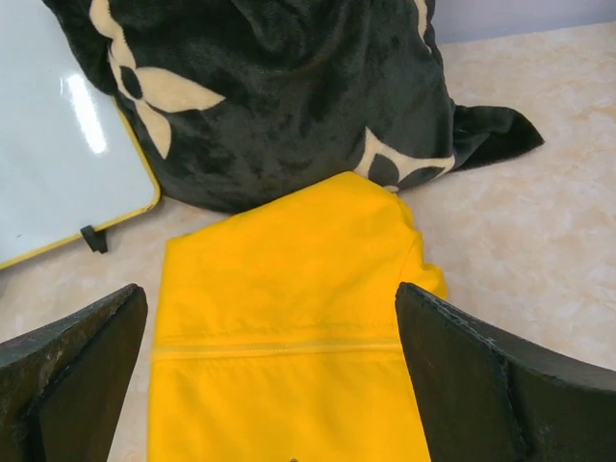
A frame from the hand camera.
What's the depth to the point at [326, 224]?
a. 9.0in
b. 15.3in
b.
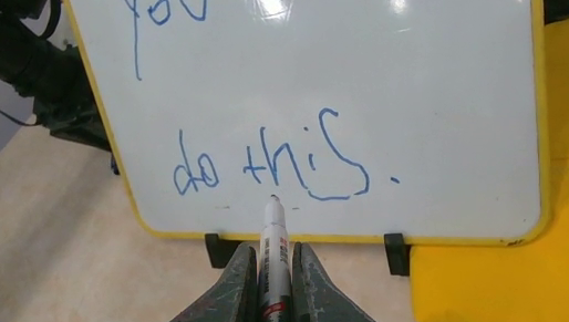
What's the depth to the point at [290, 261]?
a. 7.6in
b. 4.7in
b.
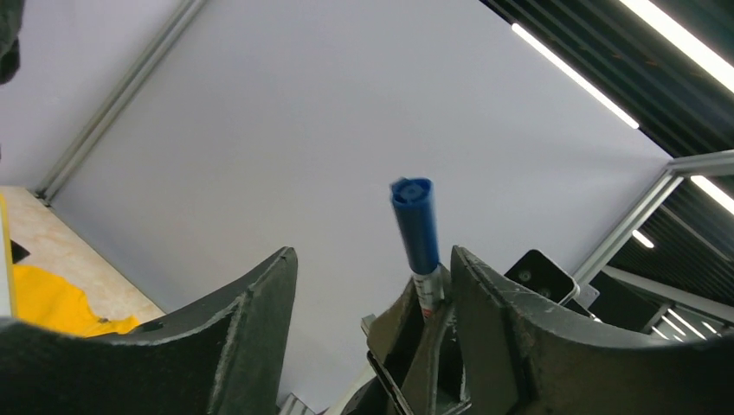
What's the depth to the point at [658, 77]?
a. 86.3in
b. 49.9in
a.
